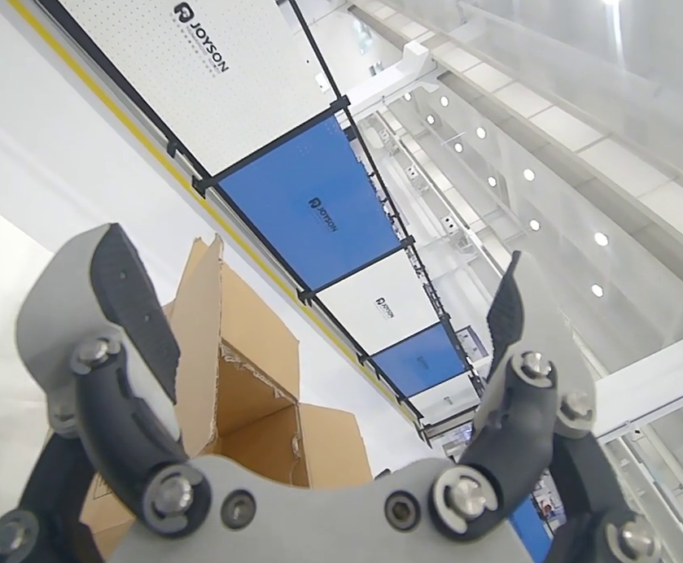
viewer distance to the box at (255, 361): 59.0 cm
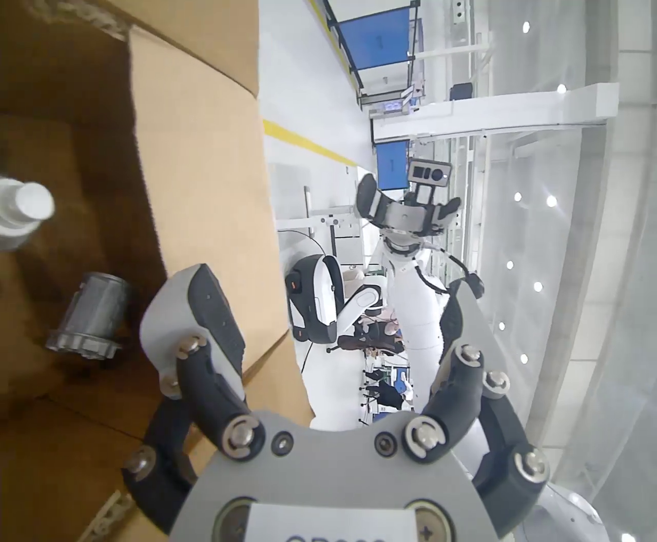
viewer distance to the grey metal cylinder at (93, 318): 18.7 cm
